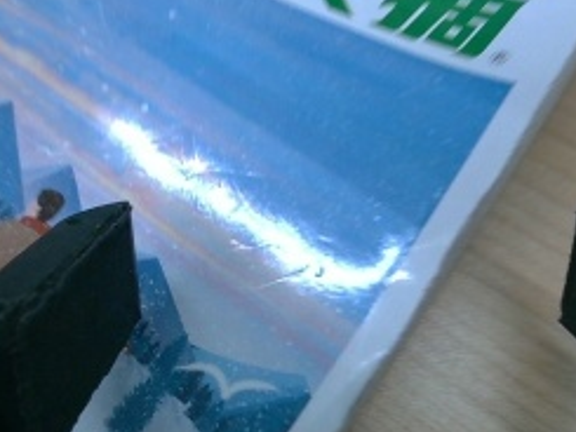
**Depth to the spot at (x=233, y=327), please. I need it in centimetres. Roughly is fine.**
The camera is 10 cm from the spot at (x=233, y=327).

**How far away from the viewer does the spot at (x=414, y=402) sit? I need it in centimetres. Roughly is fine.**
Maybe 11 cm.

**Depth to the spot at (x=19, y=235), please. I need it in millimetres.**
The spot at (x=19, y=235) sits about 115 mm away.

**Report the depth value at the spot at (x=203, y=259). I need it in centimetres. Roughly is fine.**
11 cm.

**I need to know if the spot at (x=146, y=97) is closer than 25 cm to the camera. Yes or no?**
Yes.

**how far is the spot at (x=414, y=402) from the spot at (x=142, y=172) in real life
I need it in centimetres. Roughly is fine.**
My estimate is 8 cm.

